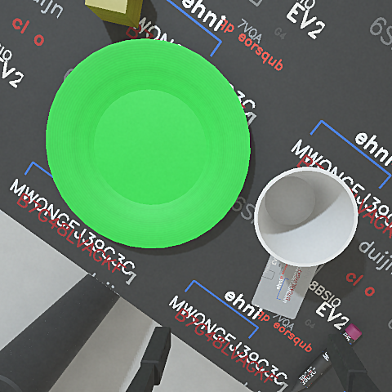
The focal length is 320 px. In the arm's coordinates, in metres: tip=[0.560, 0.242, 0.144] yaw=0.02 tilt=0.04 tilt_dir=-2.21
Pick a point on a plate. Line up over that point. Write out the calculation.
Plate: at (148, 143)
Spot straight below the gripper: (240, 211)
Offset right in the image ≈ -0.103 m
Offset up in the image ≈ 0.073 m
Image right, in the arm's axes = (cos(yaw), sin(yaw)) = (cos(0.02), sin(0.02)) = (1.000, 0.020)
Image up, in the arm's axes = (-sin(yaw), cos(yaw)) = (-0.020, 1.000)
Move = offset right × image right + offset up × image up = -0.103 × (1.000, 0.020) + 0.073 × (-0.020, 1.000) = (-0.104, 0.071) m
New position = tip + move = (0.560, 0.242) + (-0.104, 0.071) = (0.456, 0.313) m
Distance to move = √((-0.104)² + 0.071²) = 0.126 m
Lined up before moving (within 0.02 m)? 0.126 ≥ 0.02, so no
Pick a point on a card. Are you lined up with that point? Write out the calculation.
Card: at (283, 287)
Spot straight below the gripper: (240, 211)
Offset right in the image ≈ 0.051 m
Offset up in the image ≈ -0.087 m
Image right, in the arm's axes = (cos(yaw), sin(yaw)) = (cos(0.02), sin(0.02)) = (1.000, 0.020)
Image up, in the arm's axes = (-sin(yaw), cos(yaw)) = (-0.020, 1.000)
Move = offset right × image right + offset up × image up = 0.051 × (1.000, 0.020) + (-0.087) × (-0.020, 1.000) = (0.053, -0.086) m
New position = tip + move = (0.560, 0.242) + (0.053, -0.086) = (0.613, 0.156) m
Distance to move = √(0.053² + (-0.086)²) = 0.101 m
Lined up (within 0.02 m)? 0.101 ≥ 0.02, so no
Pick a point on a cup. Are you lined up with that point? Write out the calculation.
Cup: at (305, 217)
Spot straight below the gripper: (240, 211)
Offset right in the image ≈ 0.071 m
Offset up in the image ≈ -0.002 m
Image right, in the arm's axes = (cos(yaw), sin(yaw)) = (cos(0.02), sin(0.02)) = (1.000, 0.020)
Image up, in the arm's axes = (-sin(yaw), cos(yaw)) = (-0.020, 1.000)
Move = offset right × image right + offset up × image up = 0.071 × (1.000, 0.020) + (-0.002) × (-0.020, 1.000) = (0.071, -0.001) m
New position = tip + move = (0.560, 0.242) + (0.071, -0.001) = (0.631, 0.241) m
Distance to move = √(0.071² + (-0.001)²) = 0.071 m
Lined up (within 0.02 m)? 0.071 ≥ 0.02, so no
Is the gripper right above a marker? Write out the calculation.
Marker: at (322, 361)
Spot straight below the gripper: (240, 211)
Offset right in the image ≈ 0.100 m
Offset up in the image ≈ -0.168 m
Image right, in the arm's axes = (cos(yaw), sin(yaw)) = (cos(0.02), sin(0.02)) = (1.000, 0.020)
Image up, in the arm's axes = (-sin(yaw), cos(yaw)) = (-0.020, 1.000)
Move = offset right × image right + offset up × image up = 0.100 × (1.000, 0.020) + (-0.168) × (-0.020, 1.000) = (0.103, -0.166) m
New position = tip + move = (0.560, 0.242) + (0.103, -0.166) = (0.663, 0.076) m
Distance to move = √(0.103² + (-0.166)²) = 0.195 m
Lined up (within 0.02 m)? 0.195 ≥ 0.02, so no
